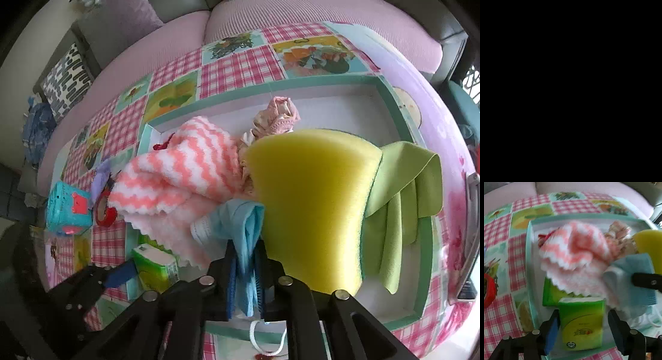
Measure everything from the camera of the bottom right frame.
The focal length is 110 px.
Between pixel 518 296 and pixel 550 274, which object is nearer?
pixel 550 274

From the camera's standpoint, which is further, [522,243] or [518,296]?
[522,243]

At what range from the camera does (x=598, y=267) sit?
141mm

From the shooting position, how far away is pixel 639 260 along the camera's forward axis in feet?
0.374

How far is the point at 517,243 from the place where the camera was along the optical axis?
0.619ft

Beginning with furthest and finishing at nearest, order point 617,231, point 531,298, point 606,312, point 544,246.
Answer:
point 617,231
point 606,312
point 531,298
point 544,246

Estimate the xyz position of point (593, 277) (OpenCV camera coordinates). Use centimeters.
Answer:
(2.6, 0.7, 13.2)

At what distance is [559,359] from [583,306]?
2.89 inches

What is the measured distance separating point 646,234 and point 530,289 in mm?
182

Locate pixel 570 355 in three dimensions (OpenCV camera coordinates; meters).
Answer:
(-0.006, 0.101, 0.096)

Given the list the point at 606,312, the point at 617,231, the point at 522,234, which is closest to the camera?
the point at 606,312

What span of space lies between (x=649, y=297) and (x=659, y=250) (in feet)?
0.231

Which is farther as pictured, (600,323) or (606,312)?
(606,312)

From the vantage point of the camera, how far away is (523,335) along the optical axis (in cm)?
11.9

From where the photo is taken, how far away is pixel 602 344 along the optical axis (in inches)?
4.19

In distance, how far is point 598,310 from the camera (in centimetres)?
9.9

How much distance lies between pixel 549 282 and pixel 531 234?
11.2cm

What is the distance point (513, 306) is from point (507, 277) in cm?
5.2

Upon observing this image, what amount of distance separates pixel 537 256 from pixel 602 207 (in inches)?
9.88

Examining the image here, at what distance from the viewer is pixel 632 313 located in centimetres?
12.1

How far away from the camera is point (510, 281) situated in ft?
0.500

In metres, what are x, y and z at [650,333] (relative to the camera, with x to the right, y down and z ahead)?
(0.138, 0.107, 0.125)

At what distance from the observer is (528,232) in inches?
6.53
